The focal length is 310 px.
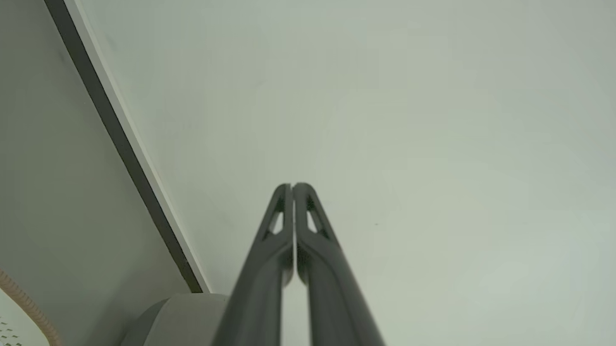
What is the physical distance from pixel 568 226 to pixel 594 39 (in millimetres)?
454

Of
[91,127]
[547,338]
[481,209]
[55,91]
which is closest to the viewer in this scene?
[55,91]

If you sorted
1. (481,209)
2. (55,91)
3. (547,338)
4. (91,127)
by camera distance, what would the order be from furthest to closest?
(547,338)
(481,209)
(91,127)
(55,91)

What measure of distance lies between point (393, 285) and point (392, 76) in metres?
0.61

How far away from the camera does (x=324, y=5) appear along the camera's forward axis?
0.54 meters

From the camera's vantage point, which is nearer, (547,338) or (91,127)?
(91,127)

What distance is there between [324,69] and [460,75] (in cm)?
25.9

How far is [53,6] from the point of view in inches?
20.66

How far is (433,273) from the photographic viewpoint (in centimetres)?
88.8

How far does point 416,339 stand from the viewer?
3.491 ft

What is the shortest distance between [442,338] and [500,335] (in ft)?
0.60

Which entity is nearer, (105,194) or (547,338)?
(105,194)

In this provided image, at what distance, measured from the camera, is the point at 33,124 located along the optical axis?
0.49m

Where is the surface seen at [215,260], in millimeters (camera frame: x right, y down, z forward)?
(-270, 258, 891)

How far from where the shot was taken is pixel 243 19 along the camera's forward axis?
54.9cm

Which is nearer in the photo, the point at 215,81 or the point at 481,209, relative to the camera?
the point at 215,81

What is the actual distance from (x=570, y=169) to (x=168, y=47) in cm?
88.6

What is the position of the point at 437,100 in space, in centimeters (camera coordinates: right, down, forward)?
(25.8, -14.4, 62.8)

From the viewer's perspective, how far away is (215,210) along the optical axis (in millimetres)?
790

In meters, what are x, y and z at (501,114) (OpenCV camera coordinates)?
(0.388, -0.118, 0.639)

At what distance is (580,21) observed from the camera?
0.54 meters

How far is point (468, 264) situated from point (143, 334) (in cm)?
82.7

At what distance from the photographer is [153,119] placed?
654 mm
